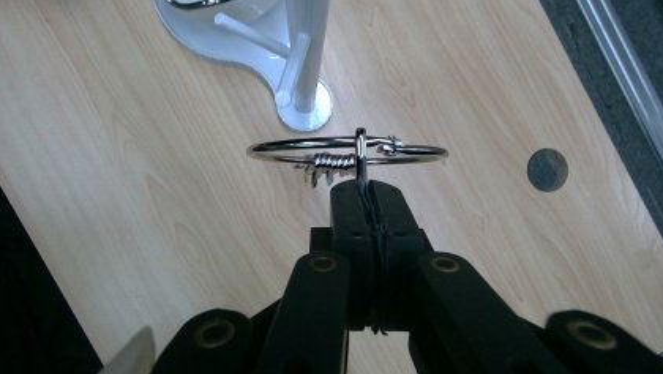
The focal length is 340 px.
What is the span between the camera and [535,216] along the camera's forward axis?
0.384 metres

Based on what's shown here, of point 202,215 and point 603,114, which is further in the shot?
point 603,114

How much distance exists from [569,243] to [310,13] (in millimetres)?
392

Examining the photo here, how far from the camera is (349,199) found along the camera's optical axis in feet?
0.357

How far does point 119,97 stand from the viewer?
34.4 centimetres

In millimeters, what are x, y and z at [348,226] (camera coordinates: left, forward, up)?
(-4, 87, -10)

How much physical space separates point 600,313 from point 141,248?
0.510m

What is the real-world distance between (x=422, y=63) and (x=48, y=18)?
0.383 metres

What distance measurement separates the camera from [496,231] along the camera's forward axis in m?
0.380

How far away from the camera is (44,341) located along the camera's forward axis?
1.187 ft

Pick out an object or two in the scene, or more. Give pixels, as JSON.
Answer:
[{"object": "key ring", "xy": [346, 149]}]

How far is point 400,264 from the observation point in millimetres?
81

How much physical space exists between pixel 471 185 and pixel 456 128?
6.5cm

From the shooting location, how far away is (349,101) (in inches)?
14.38

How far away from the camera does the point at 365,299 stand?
82mm

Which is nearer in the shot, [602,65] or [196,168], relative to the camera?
[196,168]

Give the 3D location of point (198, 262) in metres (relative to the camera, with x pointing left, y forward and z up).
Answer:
(0.136, 0.349, -0.077)
